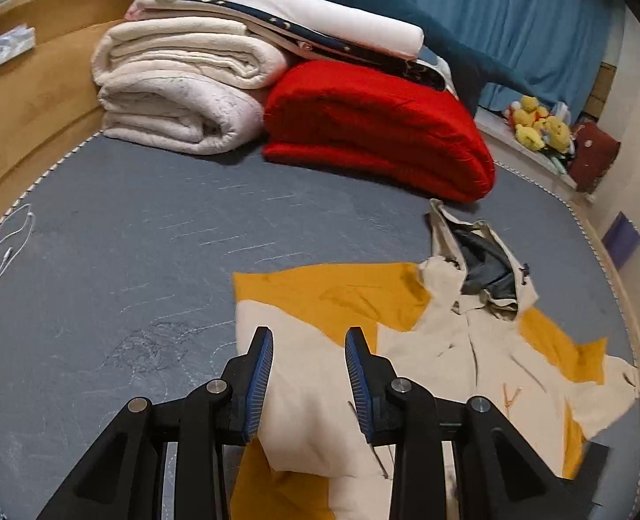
**Question:** Distance from camera to the spot at pixel 498,97: does it exceed 90 cm? Answer yes or no.
**Answer:** yes

**Question:** For this image, determine the depth of the folded cream quilt located at 178,91. Roughly is fine.
**Answer:** Its depth is about 47 cm.

**Question:** Where in the image do you see the bed, and how far from the camera (in cm)?
**Answer:** 112,250, 37 cm

**Question:** what is distance of the red blanket located at 377,125 to the camera
Roughly is fine.
**Answer:** 51 cm from the camera.

